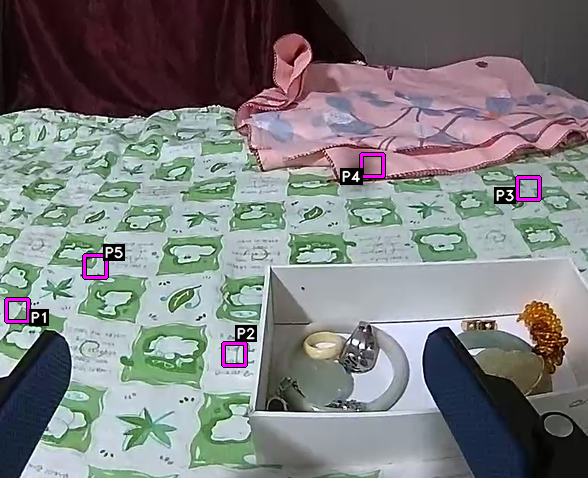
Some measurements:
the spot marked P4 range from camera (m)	0.395
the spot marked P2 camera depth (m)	0.239
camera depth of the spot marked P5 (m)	0.303
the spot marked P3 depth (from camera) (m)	0.384
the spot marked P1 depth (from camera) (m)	0.260
